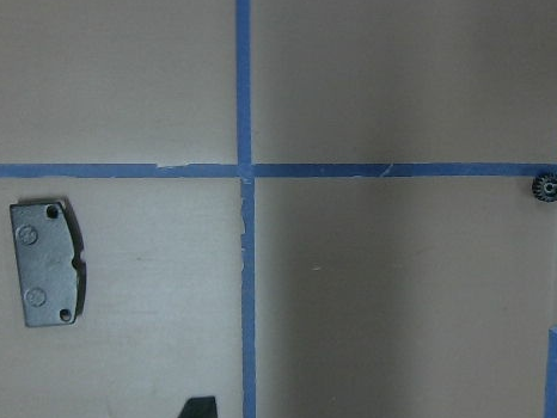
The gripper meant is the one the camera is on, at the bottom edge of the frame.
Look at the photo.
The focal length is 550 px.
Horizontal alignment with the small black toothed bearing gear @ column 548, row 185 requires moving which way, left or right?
Compared with the jaws, the small black toothed bearing gear @ column 548, row 185 is off to the right.
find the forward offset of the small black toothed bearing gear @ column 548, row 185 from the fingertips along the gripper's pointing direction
The axial distance from the jaws to the small black toothed bearing gear @ column 548, row 185 is 264 mm.
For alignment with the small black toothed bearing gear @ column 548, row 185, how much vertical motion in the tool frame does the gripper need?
In the eye-in-hand camera, the up/down gap between the gripper's aim and the small black toothed bearing gear @ column 548, row 185 is 44 mm up.
